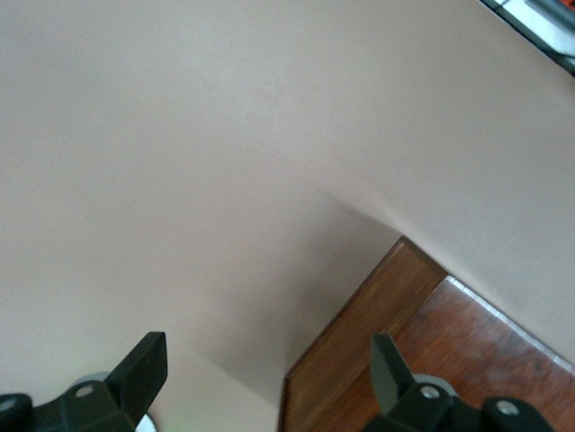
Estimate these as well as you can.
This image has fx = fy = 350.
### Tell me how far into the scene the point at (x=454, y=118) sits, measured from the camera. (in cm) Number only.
56.2

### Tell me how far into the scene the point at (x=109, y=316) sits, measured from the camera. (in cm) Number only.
66.0

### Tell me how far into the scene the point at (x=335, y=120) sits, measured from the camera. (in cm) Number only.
57.6

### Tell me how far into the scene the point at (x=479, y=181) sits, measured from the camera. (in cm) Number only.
57.5

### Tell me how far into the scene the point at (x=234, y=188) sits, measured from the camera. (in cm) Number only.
60.5

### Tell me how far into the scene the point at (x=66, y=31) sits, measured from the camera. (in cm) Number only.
58.2

